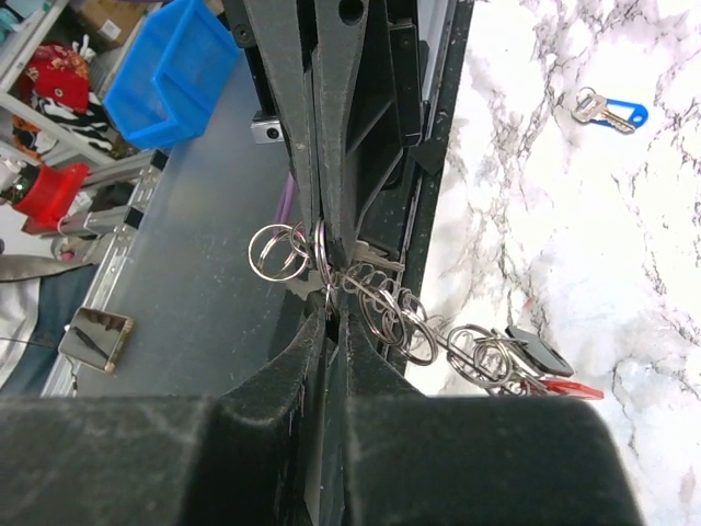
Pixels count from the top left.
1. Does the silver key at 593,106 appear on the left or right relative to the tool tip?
right
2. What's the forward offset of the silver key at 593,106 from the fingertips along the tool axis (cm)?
approx. 24.3 centimeters
